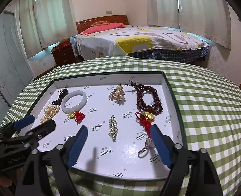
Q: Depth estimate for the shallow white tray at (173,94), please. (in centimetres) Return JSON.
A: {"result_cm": 15.5}
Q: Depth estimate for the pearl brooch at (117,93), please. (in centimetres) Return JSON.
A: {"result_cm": 19.5}
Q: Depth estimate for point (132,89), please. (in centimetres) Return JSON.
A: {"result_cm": 22.7}
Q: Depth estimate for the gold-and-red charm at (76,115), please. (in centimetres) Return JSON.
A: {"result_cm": 17.9}
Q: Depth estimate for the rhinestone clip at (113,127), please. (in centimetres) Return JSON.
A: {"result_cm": 15.8}
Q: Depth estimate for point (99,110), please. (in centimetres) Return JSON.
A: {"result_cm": 19.2}
